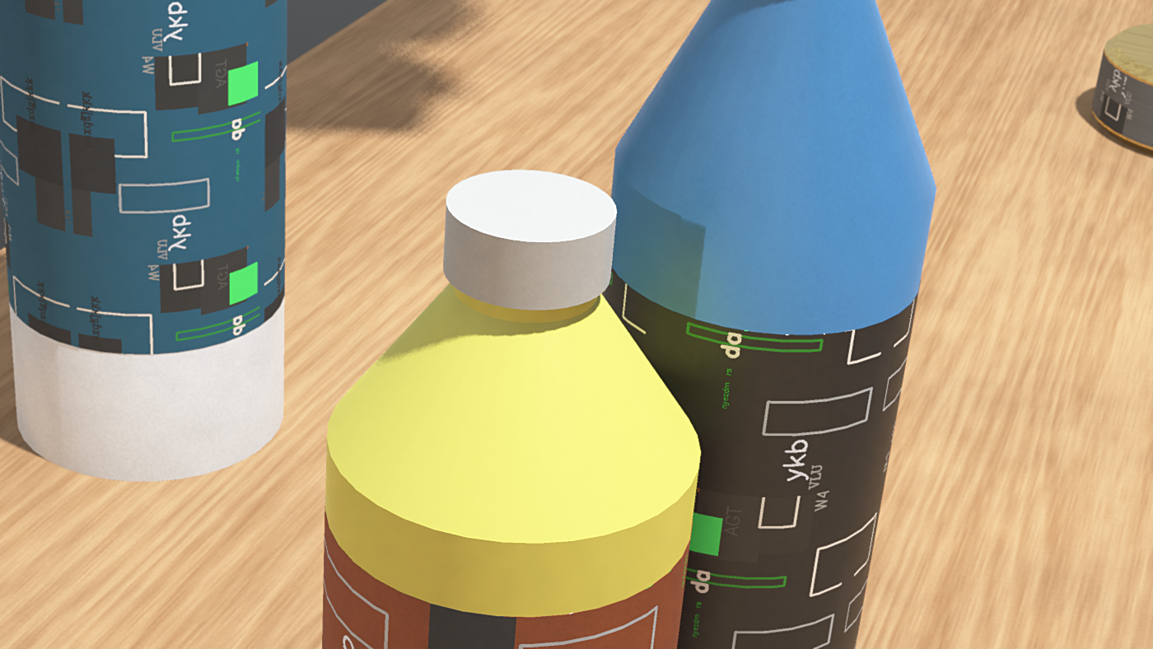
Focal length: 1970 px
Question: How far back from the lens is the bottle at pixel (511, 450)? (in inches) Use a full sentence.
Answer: The bottle at pixel (511, 450) is at a depth of 13.4 inches.

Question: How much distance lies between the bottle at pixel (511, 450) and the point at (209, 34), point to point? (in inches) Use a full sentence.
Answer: As the crow flies, the bottle at pixel (511, 450) to the point at (209, 34) is 7.6 inches.

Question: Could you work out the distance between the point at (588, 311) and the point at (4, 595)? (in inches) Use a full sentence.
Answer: From the point at (588, 311) to the point at (4, 595) it is 8.5 inches.

